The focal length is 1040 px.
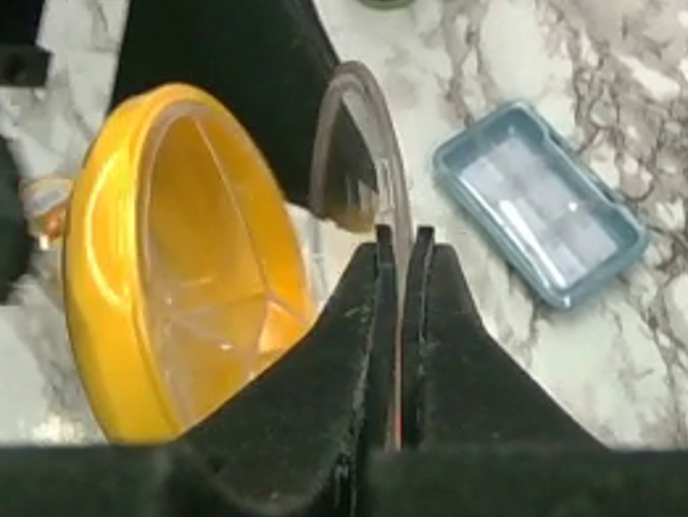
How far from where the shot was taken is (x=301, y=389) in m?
0.095

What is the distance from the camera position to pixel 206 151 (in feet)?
0.603

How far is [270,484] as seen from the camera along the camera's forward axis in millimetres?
73

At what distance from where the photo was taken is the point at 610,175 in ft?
1.875

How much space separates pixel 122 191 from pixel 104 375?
0.025 metres

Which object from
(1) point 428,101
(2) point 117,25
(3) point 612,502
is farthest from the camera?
(2) point 117,25

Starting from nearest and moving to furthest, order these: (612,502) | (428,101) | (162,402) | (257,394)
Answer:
(612,502), (257,394), (162,402), (428,101)

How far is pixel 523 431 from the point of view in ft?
0.272

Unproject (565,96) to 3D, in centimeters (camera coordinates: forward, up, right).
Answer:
(59.5, 9.5, 13.0)

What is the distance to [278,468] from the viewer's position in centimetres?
7.6

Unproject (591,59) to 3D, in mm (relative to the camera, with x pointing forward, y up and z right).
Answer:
(604, 119, 149)

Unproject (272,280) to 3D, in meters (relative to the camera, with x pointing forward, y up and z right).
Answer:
(0.201, -0.004, -0.013)

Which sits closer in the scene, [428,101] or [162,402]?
[162,402]

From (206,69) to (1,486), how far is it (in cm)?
19.5

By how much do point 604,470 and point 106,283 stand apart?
11.8 centimetres

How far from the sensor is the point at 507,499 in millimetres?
33

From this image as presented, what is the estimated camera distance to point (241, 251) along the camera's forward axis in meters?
0.196

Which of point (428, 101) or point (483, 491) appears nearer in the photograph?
point (483, 491)

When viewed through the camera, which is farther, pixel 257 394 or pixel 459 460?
pixel 257 394

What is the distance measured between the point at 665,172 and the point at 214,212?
1.417ft

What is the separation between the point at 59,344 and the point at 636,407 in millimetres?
298

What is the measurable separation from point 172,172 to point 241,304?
0.031 meters

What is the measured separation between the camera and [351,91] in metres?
0.204
